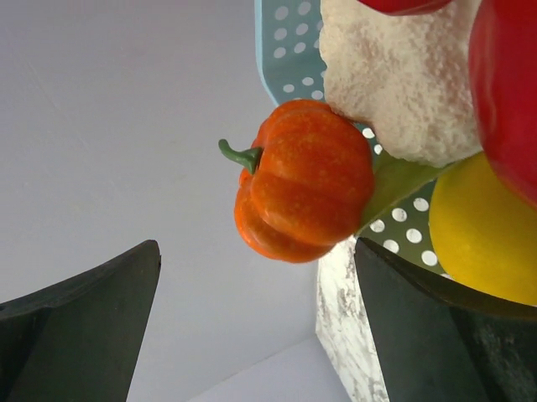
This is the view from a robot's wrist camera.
Prompt: Point to the orange pumpkin, then give the depth in mm.
Response: (306, 180), 123mm

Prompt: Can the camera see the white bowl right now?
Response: no

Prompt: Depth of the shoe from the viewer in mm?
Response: no shoe visible

